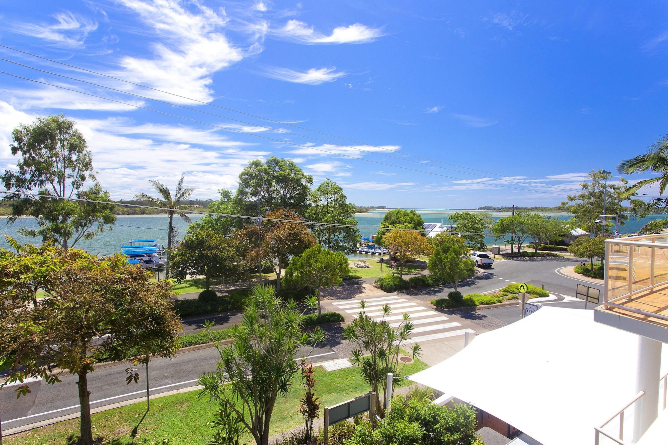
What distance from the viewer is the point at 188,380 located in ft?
35.6

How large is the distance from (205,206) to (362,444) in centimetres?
3798

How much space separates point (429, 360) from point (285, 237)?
37.7ft

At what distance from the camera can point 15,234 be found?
65.4 metres

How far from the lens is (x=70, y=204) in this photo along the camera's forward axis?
770 inches

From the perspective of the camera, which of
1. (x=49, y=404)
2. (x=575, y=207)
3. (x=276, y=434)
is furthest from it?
(x=575, y=207)

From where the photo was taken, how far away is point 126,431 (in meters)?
8.02

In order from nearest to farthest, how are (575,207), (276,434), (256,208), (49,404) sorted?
(276,434), (49,404), (256,208), (575,207)

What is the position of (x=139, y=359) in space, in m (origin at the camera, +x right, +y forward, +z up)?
(-4.69, 7.26, -3.31)

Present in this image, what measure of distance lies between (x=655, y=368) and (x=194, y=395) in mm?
11538

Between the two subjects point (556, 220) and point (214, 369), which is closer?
point (214, 369)

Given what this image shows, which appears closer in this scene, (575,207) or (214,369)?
(214,369)

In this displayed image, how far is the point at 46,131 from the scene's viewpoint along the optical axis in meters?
19.1

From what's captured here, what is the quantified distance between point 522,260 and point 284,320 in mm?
37749

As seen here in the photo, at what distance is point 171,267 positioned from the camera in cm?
1830

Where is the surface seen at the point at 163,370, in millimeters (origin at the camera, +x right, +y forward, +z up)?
(-6594, 11656, -5735)

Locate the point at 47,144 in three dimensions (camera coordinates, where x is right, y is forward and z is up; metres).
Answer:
(-18.42, 19.36, 5.00)

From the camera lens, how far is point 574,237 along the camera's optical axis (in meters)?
47.7

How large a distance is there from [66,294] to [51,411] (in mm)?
5798

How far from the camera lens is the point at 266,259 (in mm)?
21484

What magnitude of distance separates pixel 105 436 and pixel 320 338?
624 cm

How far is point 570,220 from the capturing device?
159 feet

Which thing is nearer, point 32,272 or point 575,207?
point 32,272
